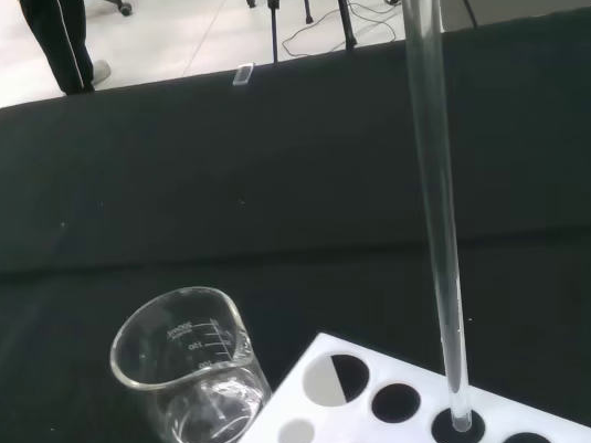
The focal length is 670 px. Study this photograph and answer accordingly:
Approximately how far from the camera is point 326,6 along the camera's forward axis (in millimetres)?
2877

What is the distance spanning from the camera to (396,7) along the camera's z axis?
2.696m

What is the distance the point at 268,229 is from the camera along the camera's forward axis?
1.822 feet

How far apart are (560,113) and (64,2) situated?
219.9 centimetres

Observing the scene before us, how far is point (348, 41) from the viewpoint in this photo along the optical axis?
248.7cm

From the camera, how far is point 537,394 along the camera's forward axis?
1.231 ft

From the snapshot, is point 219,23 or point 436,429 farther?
point 219,23

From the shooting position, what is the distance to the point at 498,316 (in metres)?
0.425

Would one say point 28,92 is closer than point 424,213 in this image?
No

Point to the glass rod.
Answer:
(438,209)

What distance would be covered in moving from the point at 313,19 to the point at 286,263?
96.10 inches

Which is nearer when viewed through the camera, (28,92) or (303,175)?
(303,175)

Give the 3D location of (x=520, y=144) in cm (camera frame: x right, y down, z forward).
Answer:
(18.5, -6.4, 55.8)

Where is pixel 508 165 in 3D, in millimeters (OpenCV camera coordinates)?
(170, -45, 541)

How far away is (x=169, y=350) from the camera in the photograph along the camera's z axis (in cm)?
38.3

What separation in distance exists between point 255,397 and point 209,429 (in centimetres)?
3.0

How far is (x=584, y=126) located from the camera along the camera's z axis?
0.555 meters

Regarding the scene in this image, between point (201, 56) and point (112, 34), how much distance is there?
0.709 meters
